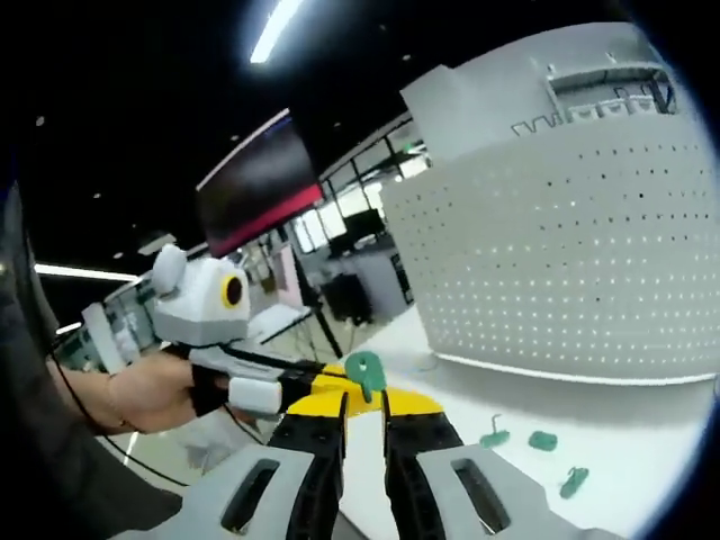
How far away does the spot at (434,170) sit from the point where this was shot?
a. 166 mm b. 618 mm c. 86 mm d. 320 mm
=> d.
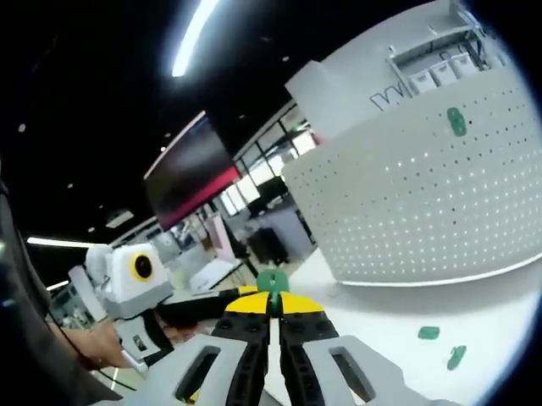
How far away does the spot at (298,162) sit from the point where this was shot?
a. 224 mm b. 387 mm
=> b.
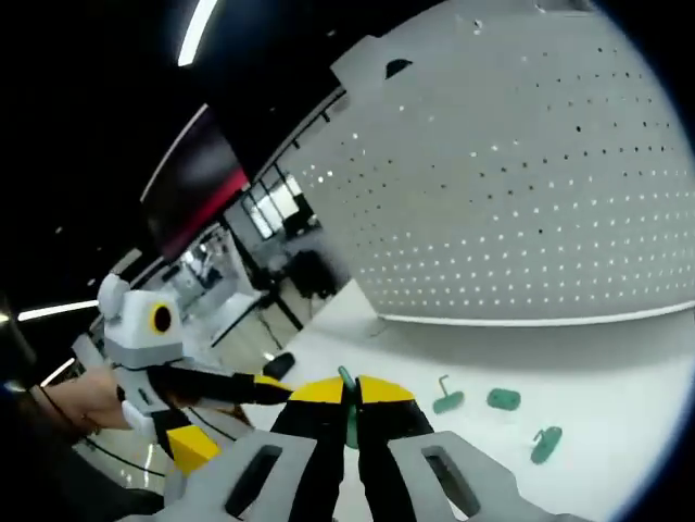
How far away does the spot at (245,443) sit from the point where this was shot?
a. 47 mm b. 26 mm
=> a.
